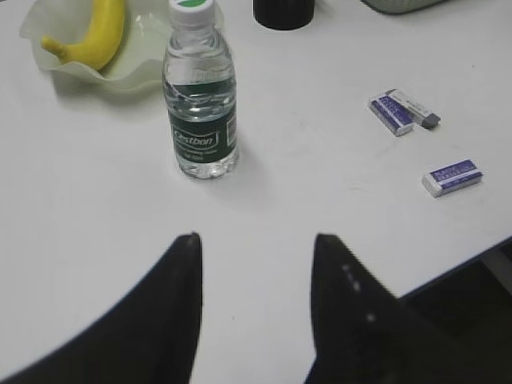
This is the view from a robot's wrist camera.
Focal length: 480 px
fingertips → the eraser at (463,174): 36.0 cm.
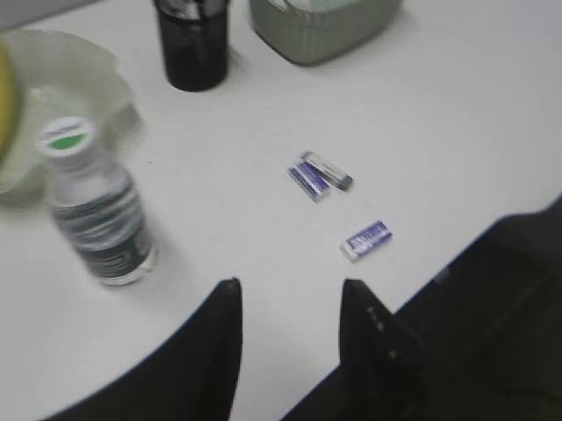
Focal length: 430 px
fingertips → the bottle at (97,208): 20.3 cm.
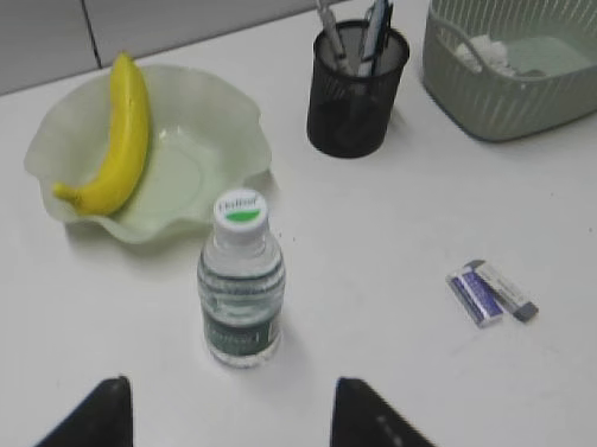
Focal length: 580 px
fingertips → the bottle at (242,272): 23.0 cm.
